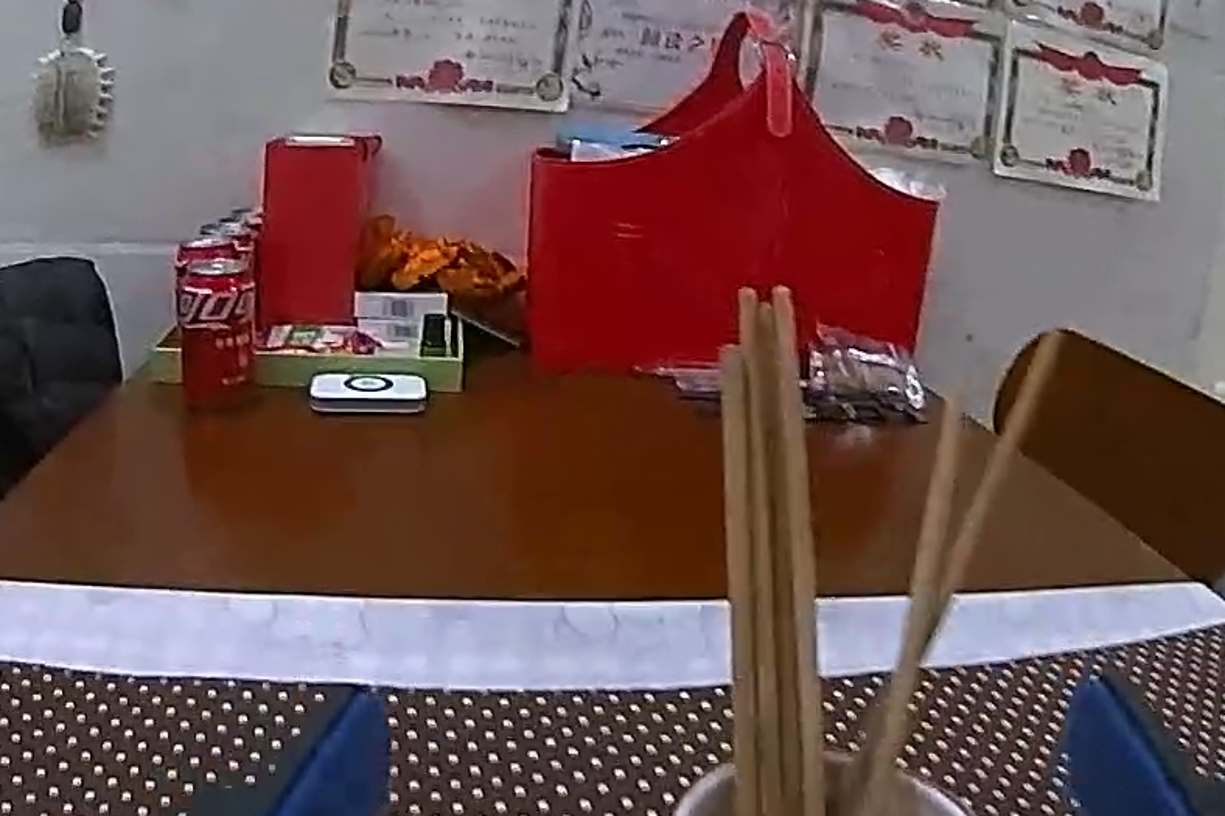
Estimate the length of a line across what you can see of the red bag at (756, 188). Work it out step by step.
Physical size ≈ 35.2 cm
Opposite edges: (530, 200), (885, 182)
Apparent size = √((885 - 530)² + (200 - 182)²) = 355 px
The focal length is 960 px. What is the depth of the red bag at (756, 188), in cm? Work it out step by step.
Depth = focal length · physical size / apparent size = 960 · 35.2 / 355 = 95.2 cm
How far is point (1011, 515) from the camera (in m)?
0.716
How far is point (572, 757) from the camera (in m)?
0.388
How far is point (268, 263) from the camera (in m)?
0.856
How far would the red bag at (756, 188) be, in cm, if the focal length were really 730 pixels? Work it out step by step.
Depth = focal length · physical size / apparent size = 730 · 35.2 / 355 = 72.4 cm
